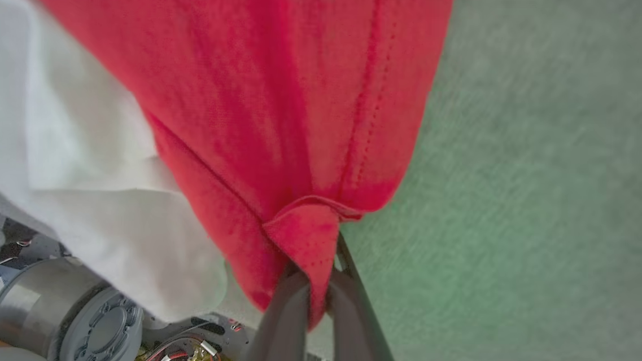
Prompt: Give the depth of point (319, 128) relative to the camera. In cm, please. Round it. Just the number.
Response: 8

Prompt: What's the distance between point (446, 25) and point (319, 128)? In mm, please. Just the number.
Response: 39

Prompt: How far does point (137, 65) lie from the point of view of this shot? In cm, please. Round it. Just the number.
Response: 7

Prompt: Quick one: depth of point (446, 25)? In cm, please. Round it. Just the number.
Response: 7

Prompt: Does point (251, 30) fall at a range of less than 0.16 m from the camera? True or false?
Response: true

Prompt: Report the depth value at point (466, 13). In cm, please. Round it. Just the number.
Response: 7

